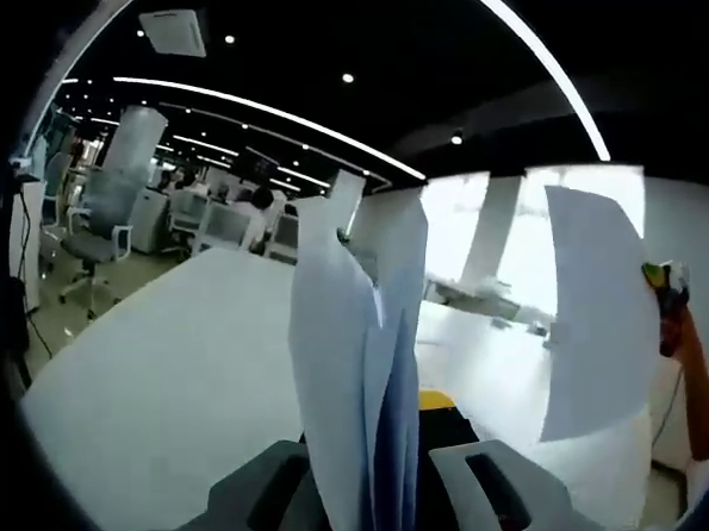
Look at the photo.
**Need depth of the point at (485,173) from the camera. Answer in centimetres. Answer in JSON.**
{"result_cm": 334.3}

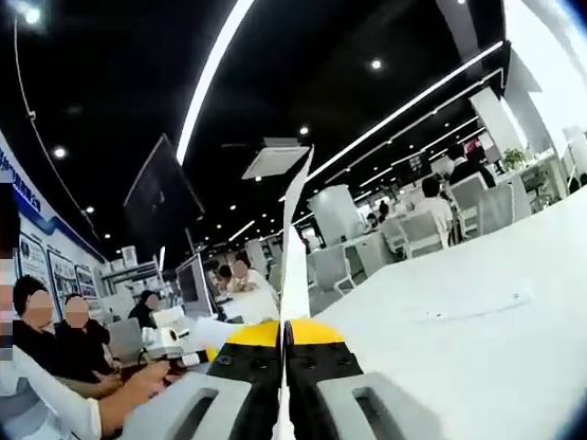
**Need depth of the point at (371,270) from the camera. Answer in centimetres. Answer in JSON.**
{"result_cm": 365.2}

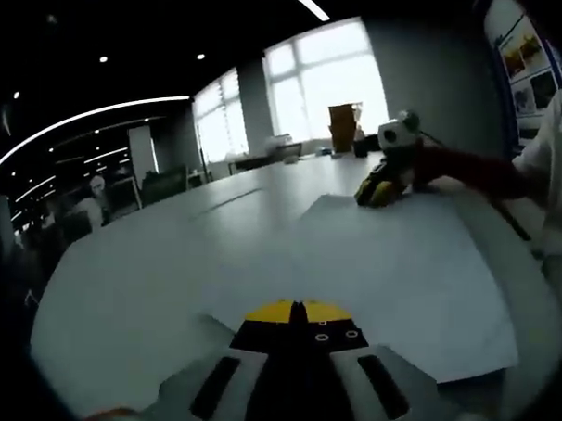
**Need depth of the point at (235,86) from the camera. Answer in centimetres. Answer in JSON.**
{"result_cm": 314.3}

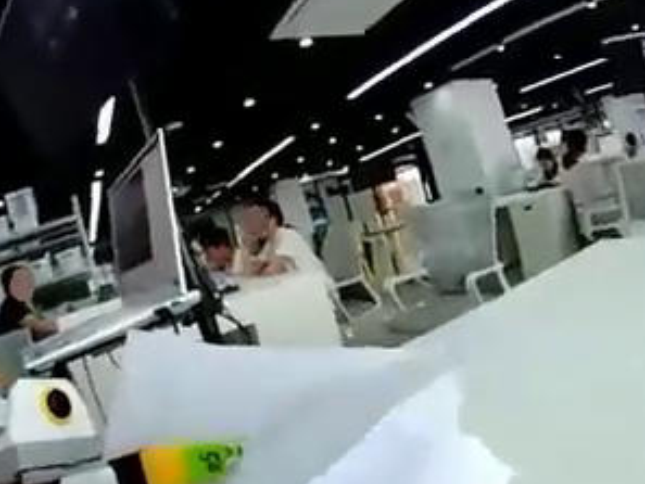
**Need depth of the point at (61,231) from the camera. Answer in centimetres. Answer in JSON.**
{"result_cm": 443.6}

